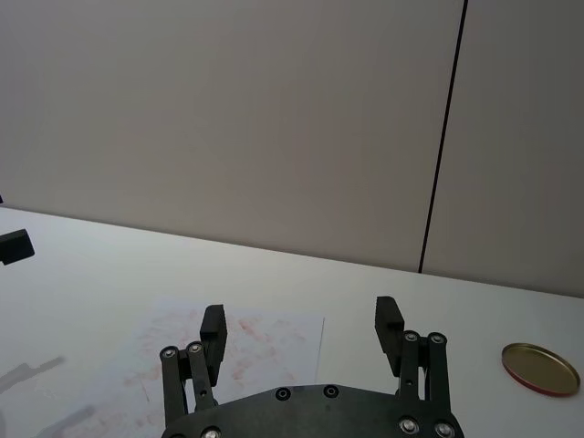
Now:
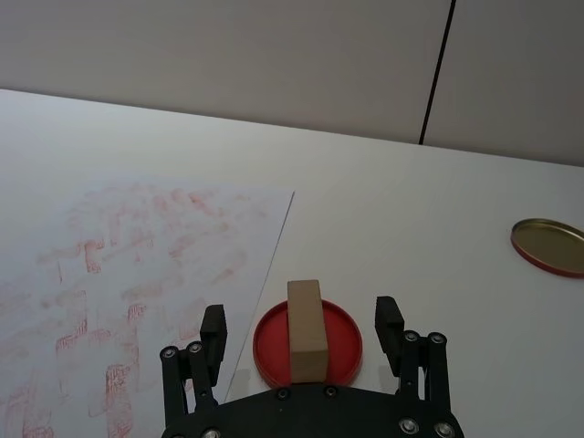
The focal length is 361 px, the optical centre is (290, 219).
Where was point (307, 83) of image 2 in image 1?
[326, 224]
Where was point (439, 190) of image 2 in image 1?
[440, 316]
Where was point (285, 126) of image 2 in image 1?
[307, 255]
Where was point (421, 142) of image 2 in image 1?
[420, 271]
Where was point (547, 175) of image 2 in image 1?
[525, 302]
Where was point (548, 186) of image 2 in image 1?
[527, 312]
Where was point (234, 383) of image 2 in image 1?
out of view
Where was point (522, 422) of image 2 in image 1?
out of view
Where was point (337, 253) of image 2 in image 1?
[366, 374]
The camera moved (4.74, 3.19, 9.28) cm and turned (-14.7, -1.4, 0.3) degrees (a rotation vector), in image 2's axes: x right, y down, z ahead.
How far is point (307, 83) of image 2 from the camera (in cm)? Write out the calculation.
In image 1: (326, 224)
Lens distortion: small
Without the rotation = (326, 224) rotated by (14.7, 1.4, -0.3) degrees = (336, 129)
Disparity in y = 129 - 83 = 46 px
Pixels from centre = 129 - 219 = -90 px
Depth = (focal length · move down - pixels from centre · move ahead) / disparity = (361 · 3.19 - (-90) · 9.28) / 46 = (1151.59 - (-835.2)) / 46 = 1986.79 / 46 = 43.2 cm
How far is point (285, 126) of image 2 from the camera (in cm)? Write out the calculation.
In image 1: (307, 255)
Lens distortion: small
Without the rotation = (307, 255) rotated by (14.7, 1.4, -0.3) degrees = (316, 162)
Disparity in y = 162 - 126 = 36 px
Pixels from centre = 162 - 219 = -57 px
Depth = (focal length · move down - pixels from centre · move ahead) / disparity = (361 · 3.19 - (-57) · 9.28) / 36 = (1151.59 - (-528.96)) / 36 = 1680.55 / 36 = 46.7 cm
